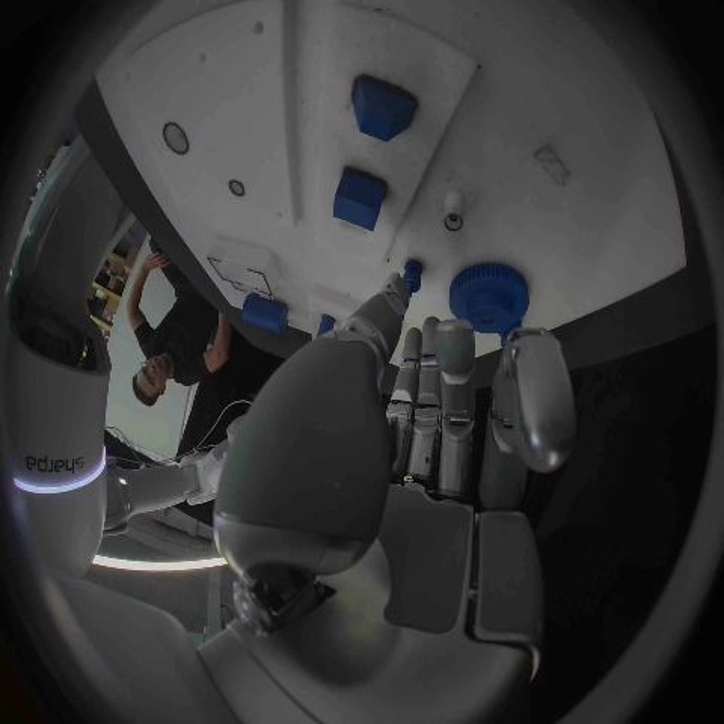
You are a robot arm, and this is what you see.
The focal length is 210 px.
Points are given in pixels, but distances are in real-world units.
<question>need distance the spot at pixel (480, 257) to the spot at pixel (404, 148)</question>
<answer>approx. 3.0 inches</answer>
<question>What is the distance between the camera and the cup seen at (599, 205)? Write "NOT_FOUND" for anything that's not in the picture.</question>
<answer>NOT_FOUND</answer>
